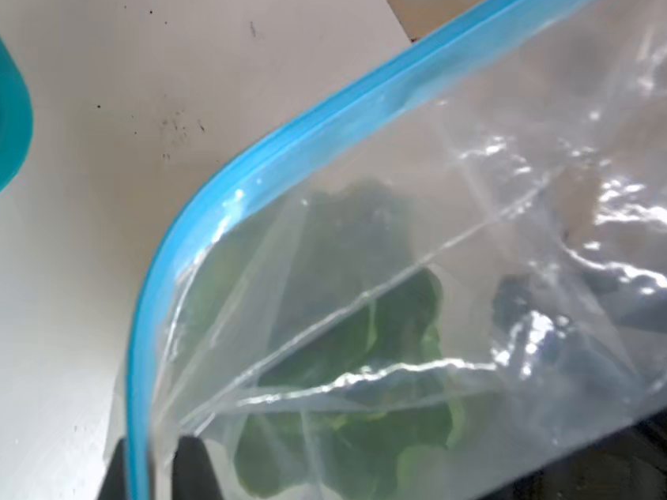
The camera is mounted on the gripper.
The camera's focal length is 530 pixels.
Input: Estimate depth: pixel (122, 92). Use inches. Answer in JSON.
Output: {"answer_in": 12.2}
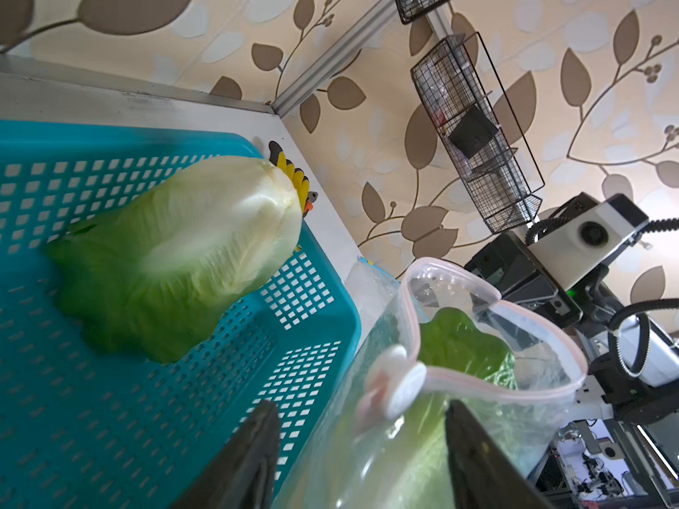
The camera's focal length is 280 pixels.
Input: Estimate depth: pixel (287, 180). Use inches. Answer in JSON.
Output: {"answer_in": 8.0}
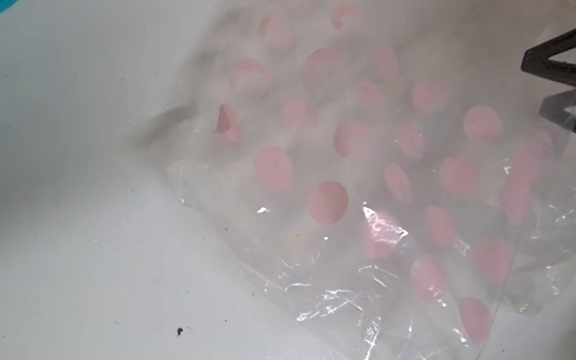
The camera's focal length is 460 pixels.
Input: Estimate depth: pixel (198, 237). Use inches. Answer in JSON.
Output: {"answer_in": 11.5}
